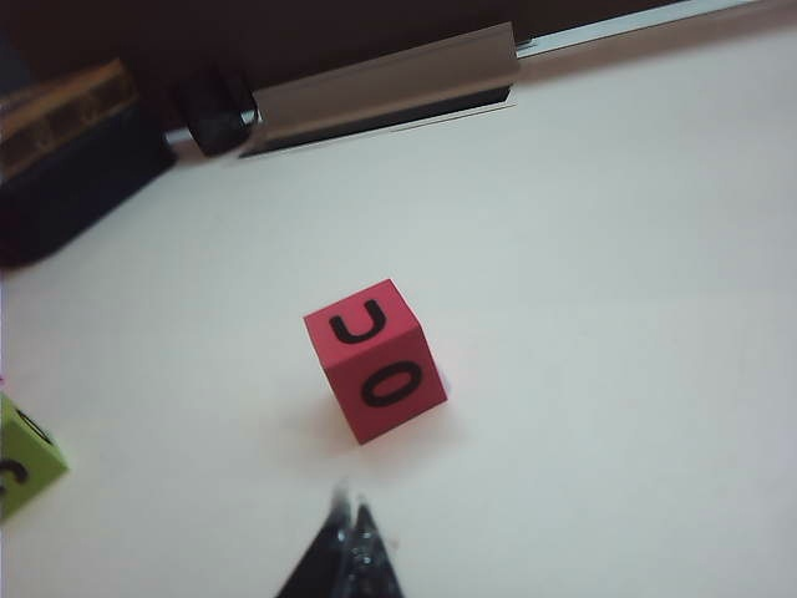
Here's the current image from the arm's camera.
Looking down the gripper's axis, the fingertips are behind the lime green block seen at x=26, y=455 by 16.9 cm.
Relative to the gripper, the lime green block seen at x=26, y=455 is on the left.
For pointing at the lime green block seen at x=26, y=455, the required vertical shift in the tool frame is down.
